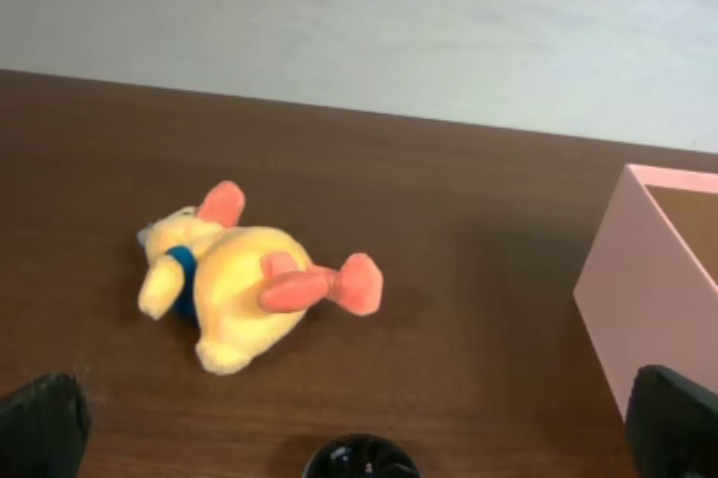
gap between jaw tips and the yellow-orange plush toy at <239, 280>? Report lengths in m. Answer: around 0.207 m
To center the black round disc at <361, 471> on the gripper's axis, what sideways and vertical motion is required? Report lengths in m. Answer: right by 0.003 m / down by 0.139 m
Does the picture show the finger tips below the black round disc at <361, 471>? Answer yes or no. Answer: no
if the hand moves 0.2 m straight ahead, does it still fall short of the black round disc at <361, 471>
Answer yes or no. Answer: no
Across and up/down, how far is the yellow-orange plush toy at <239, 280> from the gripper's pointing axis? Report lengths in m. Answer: left by 0.059 m / down by 0.096 m
